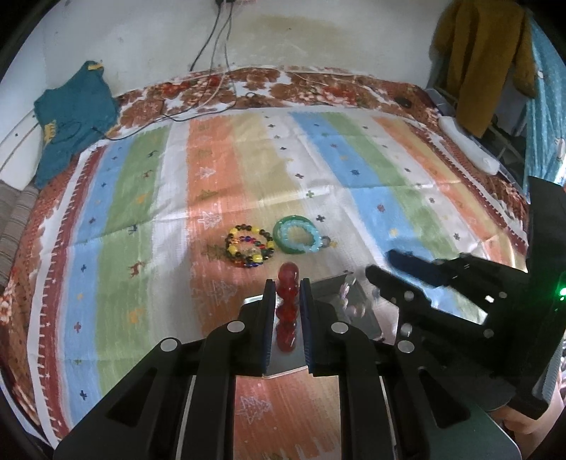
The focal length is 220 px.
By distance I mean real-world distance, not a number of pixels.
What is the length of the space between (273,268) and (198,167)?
0.285 meters

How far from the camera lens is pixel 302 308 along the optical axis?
0.094m

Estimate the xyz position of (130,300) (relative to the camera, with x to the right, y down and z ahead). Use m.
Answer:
(-0.234, 0.101, 0.251)

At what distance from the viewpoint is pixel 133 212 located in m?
0.344

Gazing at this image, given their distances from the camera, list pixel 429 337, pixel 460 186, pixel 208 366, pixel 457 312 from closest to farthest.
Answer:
pixel 208 366, pixel 429 337, pixel 457 312, pixel 460 186

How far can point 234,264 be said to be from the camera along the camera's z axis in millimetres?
317

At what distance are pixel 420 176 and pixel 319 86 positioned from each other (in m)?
0.575

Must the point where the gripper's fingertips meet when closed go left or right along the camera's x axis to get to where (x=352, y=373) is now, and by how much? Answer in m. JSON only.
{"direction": "right", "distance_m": 0.020}

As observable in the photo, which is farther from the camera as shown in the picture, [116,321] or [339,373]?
[116,321]

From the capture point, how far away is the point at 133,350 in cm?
20.9

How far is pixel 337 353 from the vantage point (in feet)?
0.222

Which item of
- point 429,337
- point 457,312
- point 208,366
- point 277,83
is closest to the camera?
point 208,366

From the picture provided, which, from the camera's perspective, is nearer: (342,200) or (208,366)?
(208,366)

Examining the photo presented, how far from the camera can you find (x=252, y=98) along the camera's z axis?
2.194ft

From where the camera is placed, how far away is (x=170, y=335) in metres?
0.233

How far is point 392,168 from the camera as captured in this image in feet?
1.700

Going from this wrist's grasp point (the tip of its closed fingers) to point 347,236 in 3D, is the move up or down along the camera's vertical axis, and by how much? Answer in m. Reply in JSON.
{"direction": "up", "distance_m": 0.030}

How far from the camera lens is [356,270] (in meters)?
0.330

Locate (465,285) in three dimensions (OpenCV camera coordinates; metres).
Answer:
(0.131, 0.038, 0.117)

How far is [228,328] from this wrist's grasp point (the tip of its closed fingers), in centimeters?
5.9

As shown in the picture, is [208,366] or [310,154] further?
[310,154]

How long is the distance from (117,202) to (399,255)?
19.57 inches

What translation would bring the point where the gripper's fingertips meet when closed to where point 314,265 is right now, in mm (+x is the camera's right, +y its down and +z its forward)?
(43, 15, 204)

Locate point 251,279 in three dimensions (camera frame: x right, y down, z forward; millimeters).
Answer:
(-51, 67, 309)

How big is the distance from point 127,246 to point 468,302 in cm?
64.3

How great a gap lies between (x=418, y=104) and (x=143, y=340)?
4.369ft

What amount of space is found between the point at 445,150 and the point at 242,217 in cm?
86.2
